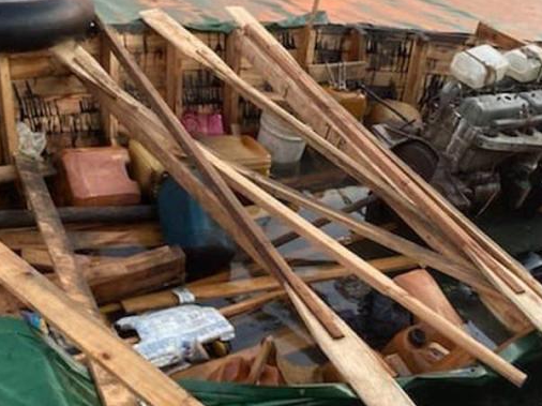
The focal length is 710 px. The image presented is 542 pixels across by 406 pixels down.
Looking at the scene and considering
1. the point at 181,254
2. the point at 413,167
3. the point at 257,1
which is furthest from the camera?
the point at 257,1

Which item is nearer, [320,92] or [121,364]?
[121,364]

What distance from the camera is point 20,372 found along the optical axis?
11.7 ft

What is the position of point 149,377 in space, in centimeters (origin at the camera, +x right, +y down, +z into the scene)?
(-62, 89, 358)

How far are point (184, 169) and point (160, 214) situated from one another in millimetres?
882

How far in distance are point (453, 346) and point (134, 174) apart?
124 inches

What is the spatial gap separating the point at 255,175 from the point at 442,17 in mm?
9833

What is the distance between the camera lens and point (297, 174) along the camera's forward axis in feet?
25.7

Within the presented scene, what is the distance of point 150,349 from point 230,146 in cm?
276

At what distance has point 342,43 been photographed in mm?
8406

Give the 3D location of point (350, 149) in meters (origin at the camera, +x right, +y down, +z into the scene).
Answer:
(0.68, -0.45, 6.03)

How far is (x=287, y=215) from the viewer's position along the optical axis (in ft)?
16.9

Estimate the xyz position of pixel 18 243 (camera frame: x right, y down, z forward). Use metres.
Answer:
(-1.97, 0.32, 5.49)

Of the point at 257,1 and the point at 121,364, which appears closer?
the point at 121,364

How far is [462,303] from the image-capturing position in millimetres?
6757

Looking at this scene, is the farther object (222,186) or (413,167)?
(413,167)

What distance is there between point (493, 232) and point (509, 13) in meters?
8.79

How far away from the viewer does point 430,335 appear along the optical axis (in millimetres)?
5504

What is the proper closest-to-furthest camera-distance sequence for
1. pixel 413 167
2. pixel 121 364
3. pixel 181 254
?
1. pixel 121 364
2. pixel 181 254
3. pixel 413 167

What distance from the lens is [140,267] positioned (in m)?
5.41

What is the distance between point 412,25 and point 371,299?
896 centimetres

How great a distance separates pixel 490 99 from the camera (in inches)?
275

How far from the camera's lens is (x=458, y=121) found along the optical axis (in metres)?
6.96
